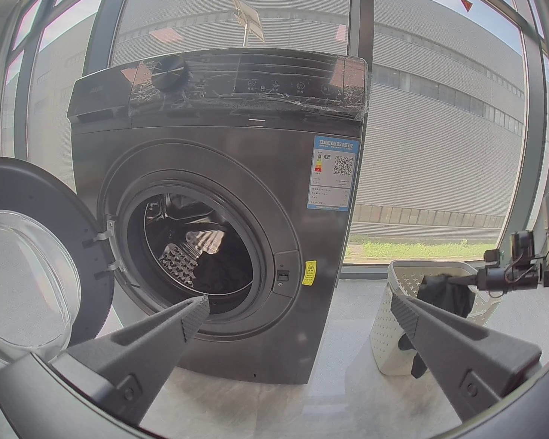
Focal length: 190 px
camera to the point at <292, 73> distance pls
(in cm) 22.3 centimeters
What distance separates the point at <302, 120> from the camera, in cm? 24.7 centimeters
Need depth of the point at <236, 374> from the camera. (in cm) 51.0 centimeters
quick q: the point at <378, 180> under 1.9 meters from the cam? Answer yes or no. yes
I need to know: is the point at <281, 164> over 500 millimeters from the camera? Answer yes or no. no
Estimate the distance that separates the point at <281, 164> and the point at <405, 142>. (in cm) 83.9 centimeters
